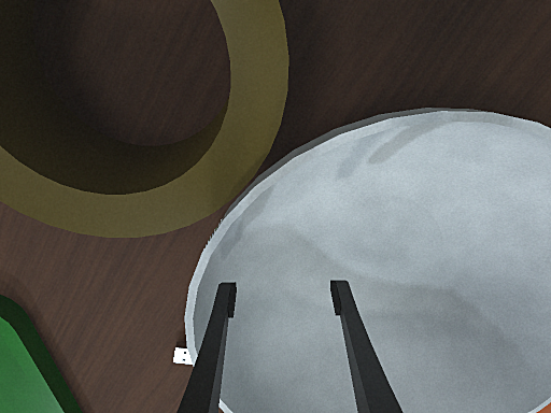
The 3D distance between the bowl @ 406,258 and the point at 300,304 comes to 5.9 cm.
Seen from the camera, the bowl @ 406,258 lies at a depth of 19.9 cm.
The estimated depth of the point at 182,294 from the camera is 20.7 cm.
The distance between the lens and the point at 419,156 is 16.5 cm.
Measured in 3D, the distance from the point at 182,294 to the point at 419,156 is 13.4 cm.
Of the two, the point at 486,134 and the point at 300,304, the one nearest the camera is the point at 486,134.
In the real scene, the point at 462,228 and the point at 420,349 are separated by 7.1 cm, point to point.
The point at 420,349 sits 21.4 cm from the camera.
